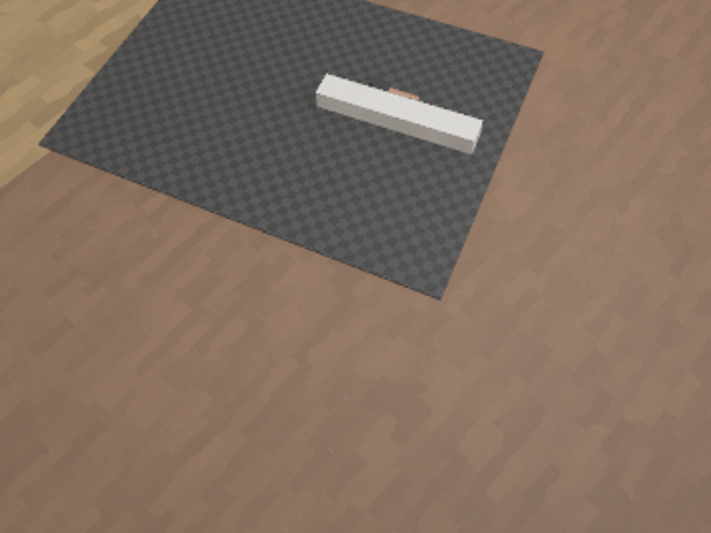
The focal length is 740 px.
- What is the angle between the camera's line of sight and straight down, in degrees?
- 28°
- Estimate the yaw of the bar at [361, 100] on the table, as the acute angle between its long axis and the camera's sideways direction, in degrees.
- 23°
